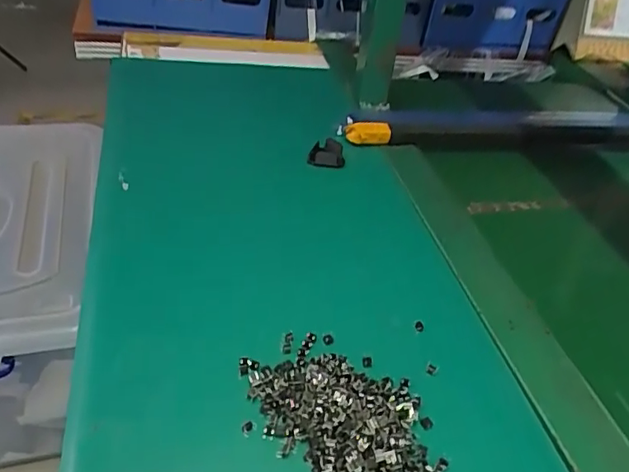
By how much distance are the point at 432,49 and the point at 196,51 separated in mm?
418

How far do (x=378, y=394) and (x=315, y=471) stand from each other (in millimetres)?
66

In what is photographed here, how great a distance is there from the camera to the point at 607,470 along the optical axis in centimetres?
34.4

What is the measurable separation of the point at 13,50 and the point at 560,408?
256.8 centimetres

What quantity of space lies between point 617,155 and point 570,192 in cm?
7.7

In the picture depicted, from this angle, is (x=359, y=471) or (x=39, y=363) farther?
(x=39, y=363)

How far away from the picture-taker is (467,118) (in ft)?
2.215

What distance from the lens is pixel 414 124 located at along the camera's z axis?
2.141ft

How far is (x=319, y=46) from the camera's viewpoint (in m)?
0.868

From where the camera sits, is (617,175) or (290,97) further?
(290,97)

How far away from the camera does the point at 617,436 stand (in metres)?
0.365

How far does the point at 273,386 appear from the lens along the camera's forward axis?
35.3 cm

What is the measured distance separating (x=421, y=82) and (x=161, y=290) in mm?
815

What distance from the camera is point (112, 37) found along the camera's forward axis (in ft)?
2.569

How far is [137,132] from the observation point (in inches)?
40.30

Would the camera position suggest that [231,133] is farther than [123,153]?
No

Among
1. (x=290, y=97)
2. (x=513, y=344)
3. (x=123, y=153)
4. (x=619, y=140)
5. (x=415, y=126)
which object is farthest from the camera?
(x=123, y=153)

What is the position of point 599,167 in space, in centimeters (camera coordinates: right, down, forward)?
(39.9, -9.7, 75.7)

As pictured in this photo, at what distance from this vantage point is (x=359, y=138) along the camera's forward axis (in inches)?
24.87

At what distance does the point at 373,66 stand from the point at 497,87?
0.410 m

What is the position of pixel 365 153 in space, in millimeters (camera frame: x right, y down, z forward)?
(59, -95, 625)

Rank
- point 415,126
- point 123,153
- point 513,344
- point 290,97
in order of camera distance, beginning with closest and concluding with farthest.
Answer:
point 513,344 → point 415,126 → point 290,97 → point 123,153

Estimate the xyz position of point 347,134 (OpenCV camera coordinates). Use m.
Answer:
(0.038, -0.117, 0.628)
